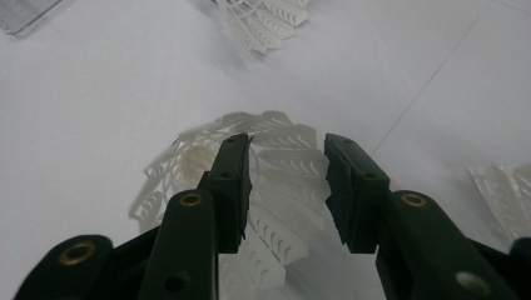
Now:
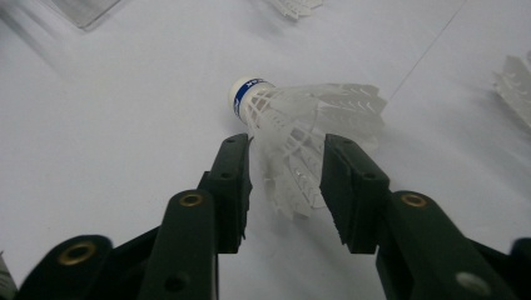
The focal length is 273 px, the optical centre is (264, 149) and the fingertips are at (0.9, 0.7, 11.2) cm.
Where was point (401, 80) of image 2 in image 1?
[375, 146]
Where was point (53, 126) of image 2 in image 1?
out of view
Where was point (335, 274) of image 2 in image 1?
out of view
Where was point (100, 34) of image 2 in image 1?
[35, 44]
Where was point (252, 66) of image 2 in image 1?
[210, 109]
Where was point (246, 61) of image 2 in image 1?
[203, 102]
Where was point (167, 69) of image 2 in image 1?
[112, 102]
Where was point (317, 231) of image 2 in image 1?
out of view
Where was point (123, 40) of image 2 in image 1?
[62, 56]
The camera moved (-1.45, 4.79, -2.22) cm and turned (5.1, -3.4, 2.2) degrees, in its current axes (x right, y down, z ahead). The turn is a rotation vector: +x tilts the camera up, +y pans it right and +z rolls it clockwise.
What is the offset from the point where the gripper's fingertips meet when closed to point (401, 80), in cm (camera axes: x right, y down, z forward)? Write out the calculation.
Match in image 1: (375, 146)
Lens distortion: small
Corrected for the turn = (375, 146) rotated by (-5.1, 3.4, -2.2) degrees = (395, 166)
Parallax in y = 166 - 80 = 86 px
Pixels from centre = 166 - 149 = 17 px
Depth = (focal length * move down - pixels from centre * move ahead) / parallax = (273 * 4.79 - 17 * (-2.22)) / 86 = (1307.67 - (-37.74)) / 86 = 1345.41 / 86 = 15.6 cm
Right of the camera = (x - centre x) * depth / focal length = (401 - 264) * 15.6 / 273 = 7.8 cm
Down from the camera = (y - centre y) * depth / focal length = (80 - 149) * 15.6 / 273 = -3.9 cm
Offset = (right, down, depth) - fingertips = (7.8, -3.9, 15.6) - (0.9, 0.7, 11.2) = (6.9, -4.6, 4.4) cm
Between the fingers? no
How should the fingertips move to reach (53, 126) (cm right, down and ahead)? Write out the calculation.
Match in image 1: out of view, so can't triangulate
Depth ~ 19.6 cm
Right of the camera ~ -15.4 cm
Down from the camera ~ -1.7 cm
Offset = (right, down, depth) - fingertips = (-15.4, -1.7, 19.6) - (0.9, 0.7, 11.2) = (-16.3, -2.4, 8.4) cm
Between the fingers? no
